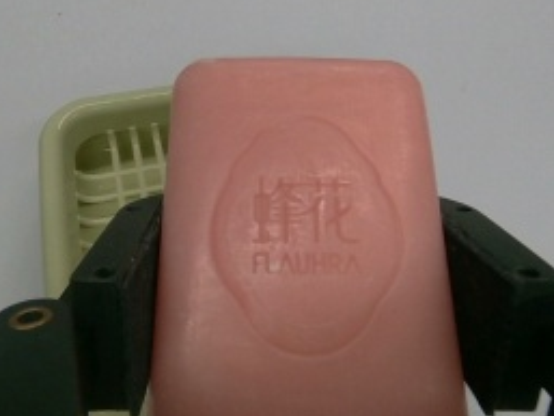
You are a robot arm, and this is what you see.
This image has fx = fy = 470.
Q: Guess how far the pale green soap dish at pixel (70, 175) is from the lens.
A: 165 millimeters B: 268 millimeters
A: A
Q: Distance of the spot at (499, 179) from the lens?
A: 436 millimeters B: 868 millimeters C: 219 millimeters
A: C
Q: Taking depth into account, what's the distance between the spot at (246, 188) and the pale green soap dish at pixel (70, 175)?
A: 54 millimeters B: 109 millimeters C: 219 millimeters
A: B
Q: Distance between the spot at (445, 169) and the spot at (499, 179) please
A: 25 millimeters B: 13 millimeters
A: A
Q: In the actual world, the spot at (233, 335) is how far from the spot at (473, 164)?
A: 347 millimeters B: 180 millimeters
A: B
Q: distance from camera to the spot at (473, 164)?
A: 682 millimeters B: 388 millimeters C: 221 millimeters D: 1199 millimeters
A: C
